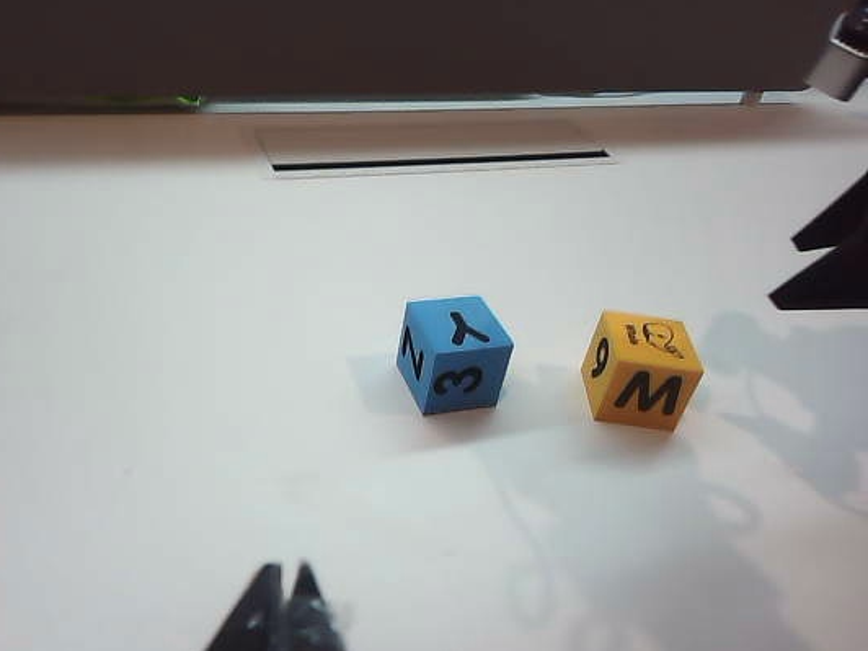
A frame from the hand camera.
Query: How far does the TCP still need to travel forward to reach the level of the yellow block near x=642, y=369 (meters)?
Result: 0.295 meters
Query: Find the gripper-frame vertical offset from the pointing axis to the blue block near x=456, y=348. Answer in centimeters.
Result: down by 15.0 centimeters
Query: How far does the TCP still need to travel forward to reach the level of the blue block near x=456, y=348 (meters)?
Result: 0.290 meters
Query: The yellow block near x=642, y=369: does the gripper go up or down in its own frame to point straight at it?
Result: down
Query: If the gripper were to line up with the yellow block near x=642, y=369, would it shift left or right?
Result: right
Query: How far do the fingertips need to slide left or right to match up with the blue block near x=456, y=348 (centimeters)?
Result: right by 6.1 centimeters
